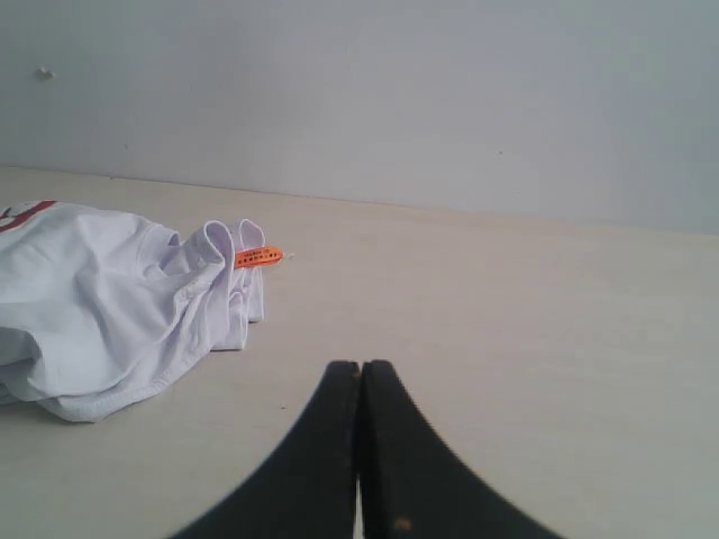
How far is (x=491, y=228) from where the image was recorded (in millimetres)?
645

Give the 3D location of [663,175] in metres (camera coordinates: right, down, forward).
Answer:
(0.342, -0.082, 0.626)

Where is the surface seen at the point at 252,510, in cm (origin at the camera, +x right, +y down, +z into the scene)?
(-1.2, 3.1, 6.5)

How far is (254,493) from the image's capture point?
2.73 inches

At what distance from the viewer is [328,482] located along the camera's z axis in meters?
0.07

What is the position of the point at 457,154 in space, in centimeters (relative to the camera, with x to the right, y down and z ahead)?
(11.7, -11.2, 65.1)

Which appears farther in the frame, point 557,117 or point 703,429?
point 557,117

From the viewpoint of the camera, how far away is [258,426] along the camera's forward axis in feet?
1.21

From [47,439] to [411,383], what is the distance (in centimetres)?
24.3

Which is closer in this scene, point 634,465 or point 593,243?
point 634,465

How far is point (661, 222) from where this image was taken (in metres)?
0.66

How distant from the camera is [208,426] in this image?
36.7 cm

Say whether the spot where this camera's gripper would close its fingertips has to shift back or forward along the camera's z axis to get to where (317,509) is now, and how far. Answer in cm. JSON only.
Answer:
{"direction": "back", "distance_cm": 5.4}

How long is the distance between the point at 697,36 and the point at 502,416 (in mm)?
431

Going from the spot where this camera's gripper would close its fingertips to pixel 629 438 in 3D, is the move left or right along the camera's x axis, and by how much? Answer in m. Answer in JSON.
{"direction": "right", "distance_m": 0.180}

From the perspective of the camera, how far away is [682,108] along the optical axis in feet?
1.92

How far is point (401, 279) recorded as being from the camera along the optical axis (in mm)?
537

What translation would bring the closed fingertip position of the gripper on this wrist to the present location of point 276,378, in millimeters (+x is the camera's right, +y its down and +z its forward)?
(-59, 63, 288)

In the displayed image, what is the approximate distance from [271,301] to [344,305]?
0.214ft

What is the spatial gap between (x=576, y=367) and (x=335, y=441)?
0.39 meters

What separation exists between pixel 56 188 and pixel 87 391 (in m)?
0.41

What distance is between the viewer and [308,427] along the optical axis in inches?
3.44

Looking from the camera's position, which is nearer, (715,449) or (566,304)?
(715,449)

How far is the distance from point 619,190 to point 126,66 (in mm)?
594

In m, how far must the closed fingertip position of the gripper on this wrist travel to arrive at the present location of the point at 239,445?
0.26
